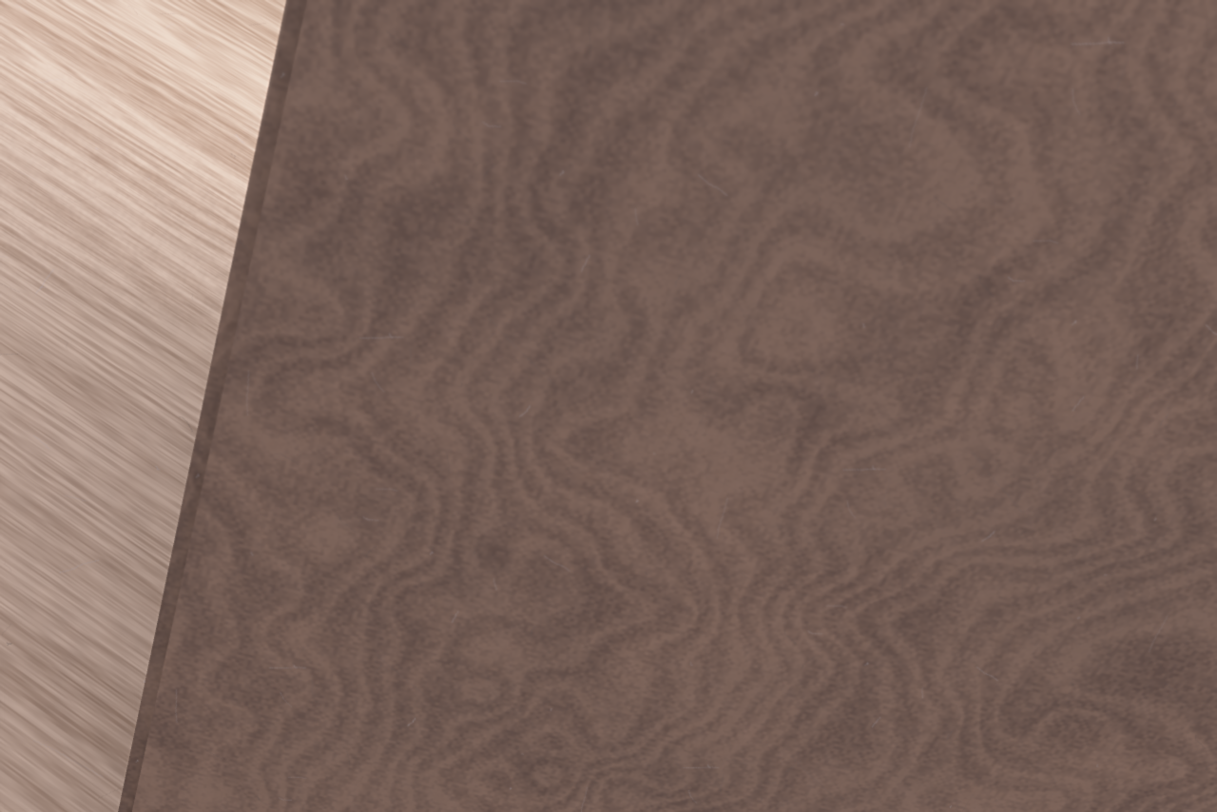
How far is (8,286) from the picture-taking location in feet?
2.42

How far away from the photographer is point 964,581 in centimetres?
33.2

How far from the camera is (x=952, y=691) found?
352 mm

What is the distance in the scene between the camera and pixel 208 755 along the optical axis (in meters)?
0.38

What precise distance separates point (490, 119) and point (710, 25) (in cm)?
3.8

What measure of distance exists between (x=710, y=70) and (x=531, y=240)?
4.3 cm

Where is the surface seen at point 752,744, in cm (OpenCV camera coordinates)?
(3.1, 7.2, 36.6)

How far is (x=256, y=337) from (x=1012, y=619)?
155mm

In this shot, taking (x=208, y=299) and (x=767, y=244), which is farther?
(x=208, y=299)

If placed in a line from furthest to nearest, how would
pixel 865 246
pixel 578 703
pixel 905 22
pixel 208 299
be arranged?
pixel 208 299 > pixel 578 703 > pixel 865 246 > pixel 905 22

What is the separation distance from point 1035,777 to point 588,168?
0.17m

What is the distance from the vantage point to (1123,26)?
25.8 cm

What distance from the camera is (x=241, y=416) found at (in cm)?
31.5

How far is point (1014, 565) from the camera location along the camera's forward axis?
1.079ft

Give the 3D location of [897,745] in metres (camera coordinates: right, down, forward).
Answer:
(0.061, 0.072, 0.364)

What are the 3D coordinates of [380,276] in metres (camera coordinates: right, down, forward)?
(-0.039, -0.022, 0.294)

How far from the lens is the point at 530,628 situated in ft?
1.14

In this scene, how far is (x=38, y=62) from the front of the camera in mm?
868

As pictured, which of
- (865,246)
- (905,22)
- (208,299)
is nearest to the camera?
(905,22)

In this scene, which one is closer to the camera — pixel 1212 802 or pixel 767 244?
pixel 767 244

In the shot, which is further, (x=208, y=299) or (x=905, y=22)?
(x=208, y=299)

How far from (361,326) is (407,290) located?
12 mm

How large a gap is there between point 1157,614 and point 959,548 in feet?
0.14
